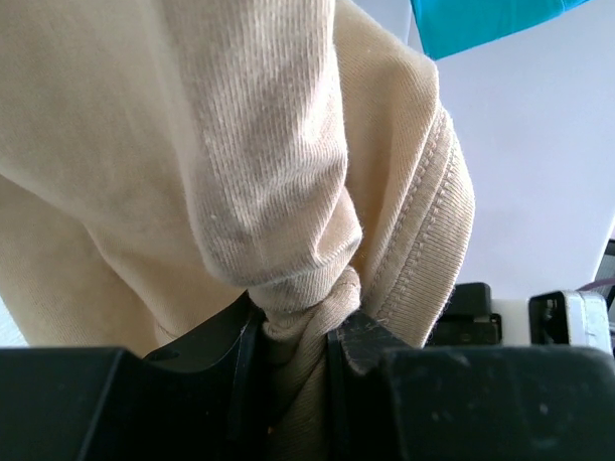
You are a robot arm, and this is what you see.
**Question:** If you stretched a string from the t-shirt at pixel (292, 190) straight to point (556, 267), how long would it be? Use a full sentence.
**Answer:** Measured in 3D, the distance from the t-shirt at pixel (292, 190) to point (556, 267) is 31.6 in.

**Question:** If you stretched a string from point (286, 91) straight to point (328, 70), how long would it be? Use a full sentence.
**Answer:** Measured in 3D, the distance from point (286, 91) to point (328, 70) is 0.4 in.

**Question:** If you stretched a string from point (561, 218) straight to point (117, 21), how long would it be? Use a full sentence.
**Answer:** Measured in 3D, the distance from point (561, 218) to point (117, 21) is 30.0 in.

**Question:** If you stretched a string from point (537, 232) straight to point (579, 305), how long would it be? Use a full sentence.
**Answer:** Measured in 3D, the distance from point (537, 232) to point (579, 305) is 22.5 in.

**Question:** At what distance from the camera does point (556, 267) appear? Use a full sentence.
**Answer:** Seen from the camera, point (556, 267) lies at a depth of 28.8 in.

